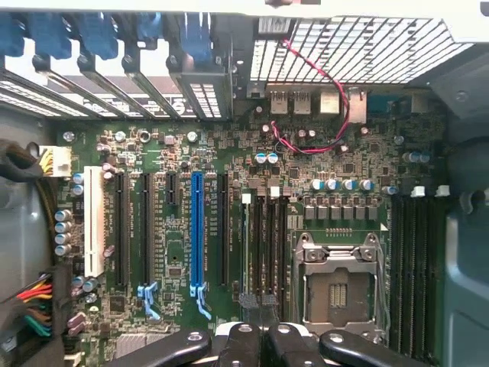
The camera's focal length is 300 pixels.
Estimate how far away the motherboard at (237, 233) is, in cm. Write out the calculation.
True size ~ 31.4 cm
Endpoints: (57, 236), (441, 230)
Size in pixels = sqrt((441 - 57)**2 + (236 - 230)**2) = 384 px
Depth = focal length * true size / size in pixels = 300 * 31.4 / 384 = 24.5 cm
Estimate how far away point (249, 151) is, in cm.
24.7
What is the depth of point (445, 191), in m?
0.232
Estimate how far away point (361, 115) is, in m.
0.219
